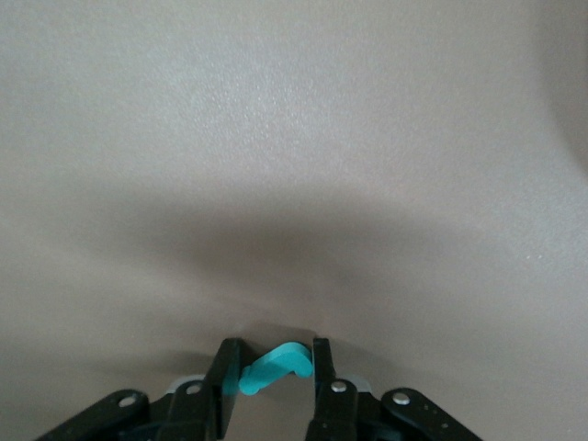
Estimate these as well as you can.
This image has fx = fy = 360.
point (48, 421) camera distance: 15.8 cm
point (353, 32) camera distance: 14.2 cm
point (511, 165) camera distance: 15.3 cm
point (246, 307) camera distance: 15.6 cm
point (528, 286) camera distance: 16.2 cm
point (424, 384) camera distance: 16.6 cm
